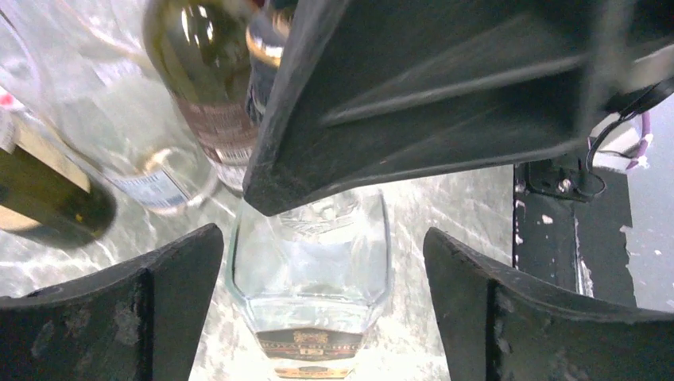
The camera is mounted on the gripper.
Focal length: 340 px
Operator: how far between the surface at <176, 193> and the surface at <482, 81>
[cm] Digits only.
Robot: 29.9
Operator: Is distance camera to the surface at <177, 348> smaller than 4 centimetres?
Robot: No.
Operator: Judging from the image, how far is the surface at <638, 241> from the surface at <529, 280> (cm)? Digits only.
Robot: 36.8
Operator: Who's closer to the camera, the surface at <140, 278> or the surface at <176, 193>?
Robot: surface at <140, 278>
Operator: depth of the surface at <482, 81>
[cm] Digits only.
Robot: 6.3
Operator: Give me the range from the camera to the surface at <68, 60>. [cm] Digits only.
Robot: 19.6
